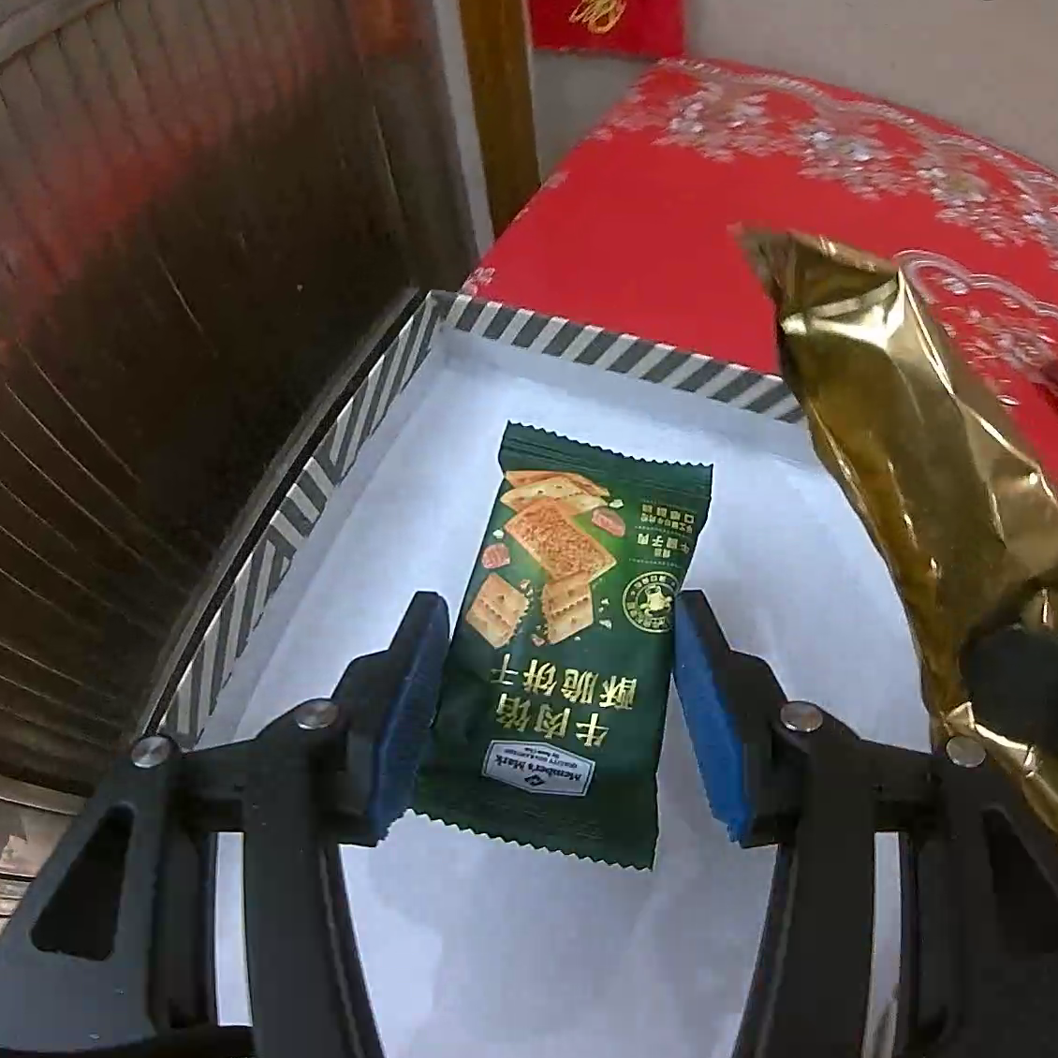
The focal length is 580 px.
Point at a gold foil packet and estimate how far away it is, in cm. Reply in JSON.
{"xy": [917, 444], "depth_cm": 8.0}
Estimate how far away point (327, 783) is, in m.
0.07
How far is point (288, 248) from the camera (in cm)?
40.3
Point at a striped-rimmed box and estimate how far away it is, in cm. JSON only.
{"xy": [375, 398], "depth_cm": 19.1}
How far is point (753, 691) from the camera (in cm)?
8.4
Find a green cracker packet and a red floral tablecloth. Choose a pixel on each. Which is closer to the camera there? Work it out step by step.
Green cracker packet: at (572, 639), depth ≈ 11.2 cm
Red floral tablecloth: at (750, 163), depth ≈ 33.2 cm
Compare the depths: 11.2 < 33.2
Closer to the camera: green cracker packet
